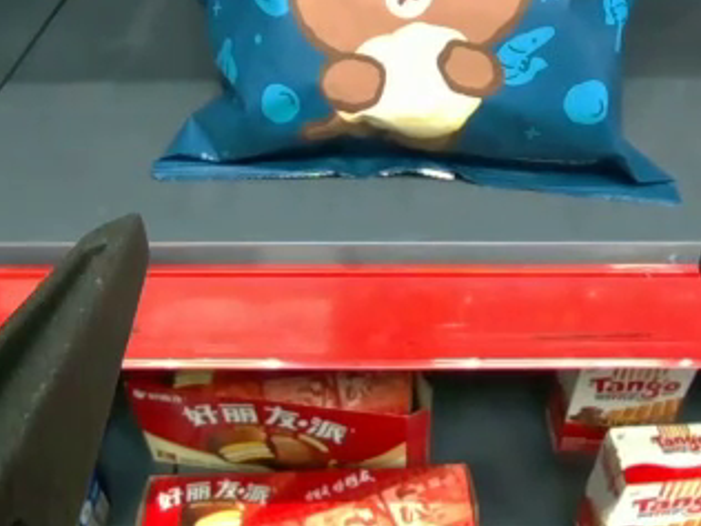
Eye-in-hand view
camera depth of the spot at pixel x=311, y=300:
0.276 metres
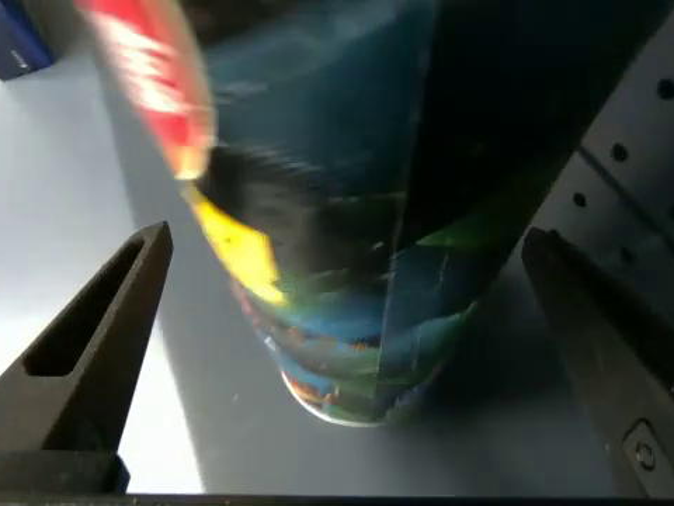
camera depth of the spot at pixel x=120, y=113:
0.279 metres
